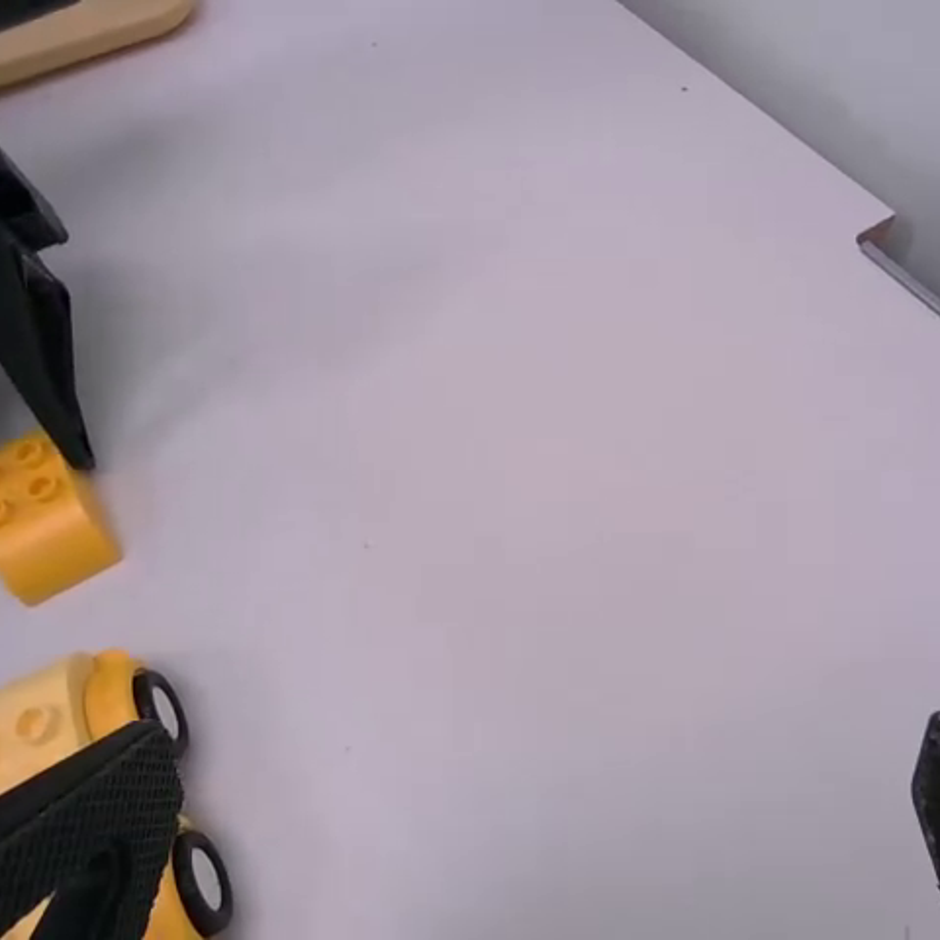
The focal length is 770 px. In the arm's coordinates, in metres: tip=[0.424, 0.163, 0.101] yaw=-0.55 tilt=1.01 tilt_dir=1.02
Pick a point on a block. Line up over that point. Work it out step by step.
Block: at (42, 529)
Where the gripper would land: (545, 866)
Gap right in the image ≈ -0.161 m
Gap up in the image ≈ 0.095 m
Image right, in the arm's axes = (cos(yaw), sin(yaw)) = (cos(-0.55), sin(-0.55)) = (0.853, -0.523)
Image up, in the arm's axes = (-sin(yaw), cos(yaw)) = (0.523, 0.853)
Move = gap right × image right + gap up × image up = -0.161 × (0.853, -0.523) + 0.095 × (0.523, 0.853) = (-0.088, 0.165) m
New position = tip + move = (0.424, 0.163) + (-0.088, 0.165) = (0.336, 0.328) m
Distance to move = √((-0.088)² + 0.165²) = 0.187 m
Lined up before moving (within 0.02 m)? 0.187 ≥ 0.02, so no
